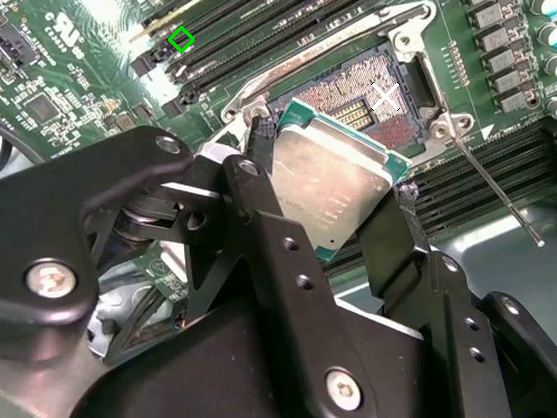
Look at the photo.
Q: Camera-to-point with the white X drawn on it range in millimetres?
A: About 195 millimeters from the camera.
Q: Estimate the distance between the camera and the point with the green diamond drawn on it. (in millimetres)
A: It's roughly 182 millimeters from the lens.
